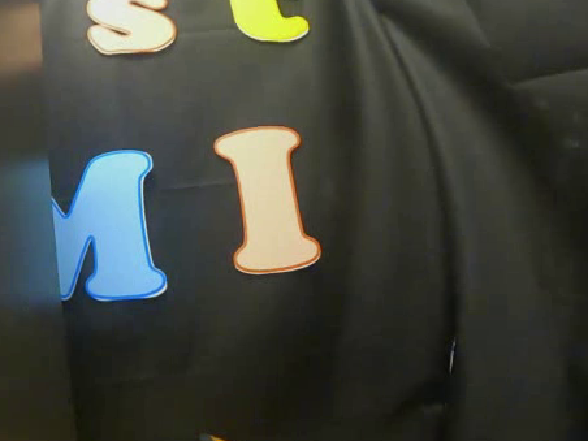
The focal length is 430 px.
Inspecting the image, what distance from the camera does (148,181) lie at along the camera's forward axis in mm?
733

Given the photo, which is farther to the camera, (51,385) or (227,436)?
(227,436)

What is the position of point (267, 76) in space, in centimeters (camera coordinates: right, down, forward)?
(-2.9, -33.7, 82.9)

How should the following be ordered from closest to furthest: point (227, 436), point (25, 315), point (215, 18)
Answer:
point (25, 315) → point (227, 436) → point (215, 18)

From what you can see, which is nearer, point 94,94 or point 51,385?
point 51,385

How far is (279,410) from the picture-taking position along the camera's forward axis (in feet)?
2.41

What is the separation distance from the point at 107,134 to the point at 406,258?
0.63 metres

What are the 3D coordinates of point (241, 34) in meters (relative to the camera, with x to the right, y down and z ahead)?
(-0.069, -0.461, 0.838)

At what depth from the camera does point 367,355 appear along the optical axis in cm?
77.4

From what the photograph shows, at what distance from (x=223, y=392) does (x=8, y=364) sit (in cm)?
48.1

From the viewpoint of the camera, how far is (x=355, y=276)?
31.10 inches

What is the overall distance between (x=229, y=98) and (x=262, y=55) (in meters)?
0.15

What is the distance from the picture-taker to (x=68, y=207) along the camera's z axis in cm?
66.1

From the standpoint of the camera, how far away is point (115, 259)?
2.223 ft

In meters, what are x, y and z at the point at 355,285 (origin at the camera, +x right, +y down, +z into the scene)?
(0.124, 0.133, 0.788)

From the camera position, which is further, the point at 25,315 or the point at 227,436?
the point at 227,436

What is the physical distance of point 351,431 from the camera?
753mm

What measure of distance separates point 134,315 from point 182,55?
612 mm

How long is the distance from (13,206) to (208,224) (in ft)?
1.33

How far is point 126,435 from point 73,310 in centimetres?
31.0

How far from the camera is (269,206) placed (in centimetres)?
78.2

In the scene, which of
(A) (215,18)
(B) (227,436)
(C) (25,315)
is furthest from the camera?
(A) (215,18)

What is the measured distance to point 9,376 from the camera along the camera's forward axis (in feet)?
1.01
